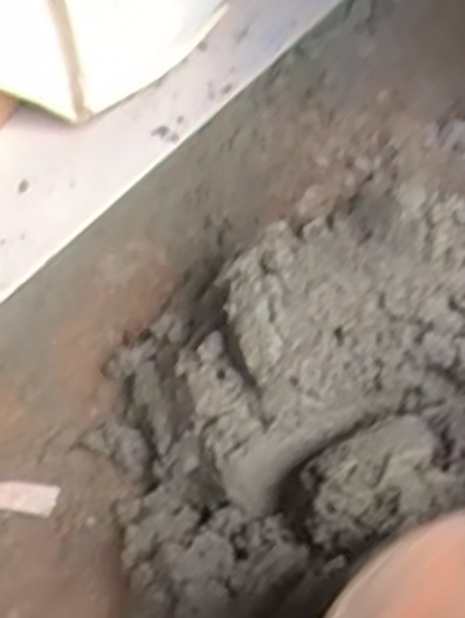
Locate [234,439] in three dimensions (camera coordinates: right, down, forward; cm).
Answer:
(0.2, 9.5, 66.1)

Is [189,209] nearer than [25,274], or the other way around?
[25,274]

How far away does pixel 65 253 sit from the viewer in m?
0.85

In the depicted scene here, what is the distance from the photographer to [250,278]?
69.8 cm

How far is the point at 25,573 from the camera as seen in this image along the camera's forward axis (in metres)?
0.68

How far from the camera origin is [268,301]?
0.68m

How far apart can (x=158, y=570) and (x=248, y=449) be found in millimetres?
109

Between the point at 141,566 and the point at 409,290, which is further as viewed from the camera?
the point at 409,290

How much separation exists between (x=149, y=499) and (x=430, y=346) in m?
0.24

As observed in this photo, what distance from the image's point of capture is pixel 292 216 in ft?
3.04

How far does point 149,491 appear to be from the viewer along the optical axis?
27.99 inches

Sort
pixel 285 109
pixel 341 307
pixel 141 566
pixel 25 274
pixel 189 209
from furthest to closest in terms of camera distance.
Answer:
1. pixel 285 109
2. pixel 189 209
3. pixel 25 274
4. pixel 341 307
5. pixel 141 566

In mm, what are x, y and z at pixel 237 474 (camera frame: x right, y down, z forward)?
(4, 120, 658)

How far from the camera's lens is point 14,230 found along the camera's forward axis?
33.35 inches

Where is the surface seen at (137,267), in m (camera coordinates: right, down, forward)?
(-0.089, -0.038, 0.866)

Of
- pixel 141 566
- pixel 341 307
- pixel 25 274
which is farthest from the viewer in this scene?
pixel 25 274

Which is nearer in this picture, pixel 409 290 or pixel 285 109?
pixel 409 290

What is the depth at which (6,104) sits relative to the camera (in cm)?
88.9

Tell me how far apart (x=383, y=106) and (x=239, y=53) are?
0.17 metres

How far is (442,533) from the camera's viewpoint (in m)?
0.39

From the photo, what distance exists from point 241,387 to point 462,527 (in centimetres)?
30.8

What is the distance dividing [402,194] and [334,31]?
0.38 m

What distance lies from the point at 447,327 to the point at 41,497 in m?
0.34
